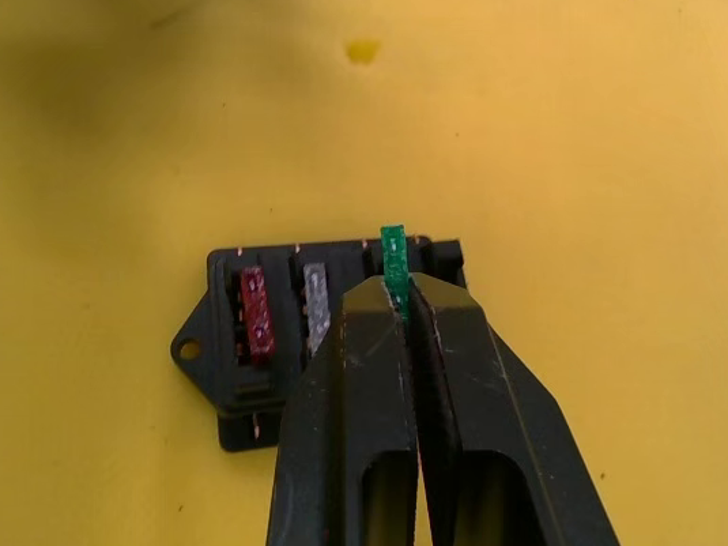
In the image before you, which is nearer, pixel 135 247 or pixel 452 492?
pixel 452 492

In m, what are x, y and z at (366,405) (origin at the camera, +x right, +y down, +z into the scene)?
(0.000, 0.016, 0.064)

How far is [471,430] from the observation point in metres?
0.063

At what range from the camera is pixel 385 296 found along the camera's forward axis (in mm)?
84

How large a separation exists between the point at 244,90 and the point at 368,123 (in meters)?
0.039

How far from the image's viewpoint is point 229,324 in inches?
5.03

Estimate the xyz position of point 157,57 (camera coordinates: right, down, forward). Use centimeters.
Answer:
(-6.2, -6.4, 15.4)

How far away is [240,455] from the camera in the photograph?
0.424 feet

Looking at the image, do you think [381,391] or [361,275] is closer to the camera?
[381,391]

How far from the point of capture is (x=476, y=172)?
0.170 metres

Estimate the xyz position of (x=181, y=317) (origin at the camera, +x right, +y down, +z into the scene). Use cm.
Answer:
(-4.6, 1.1, 13.5)

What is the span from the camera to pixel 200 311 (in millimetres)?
133

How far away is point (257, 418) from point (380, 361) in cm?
6.9

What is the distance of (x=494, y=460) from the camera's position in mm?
62

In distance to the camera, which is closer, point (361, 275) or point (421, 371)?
point (421, 371)

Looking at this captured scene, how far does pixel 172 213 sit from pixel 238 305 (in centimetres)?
3.4

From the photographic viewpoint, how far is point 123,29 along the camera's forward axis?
0.154m

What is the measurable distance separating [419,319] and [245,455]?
7.1 centimetres

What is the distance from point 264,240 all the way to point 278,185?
0.057 feet

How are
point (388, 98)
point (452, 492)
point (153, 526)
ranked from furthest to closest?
point (388, 98)
point (153, 526)
point (452, 492)

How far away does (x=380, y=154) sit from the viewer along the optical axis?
0.538ft

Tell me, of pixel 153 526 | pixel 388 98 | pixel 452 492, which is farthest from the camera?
pixel 388 98

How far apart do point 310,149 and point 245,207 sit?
0.091 feet
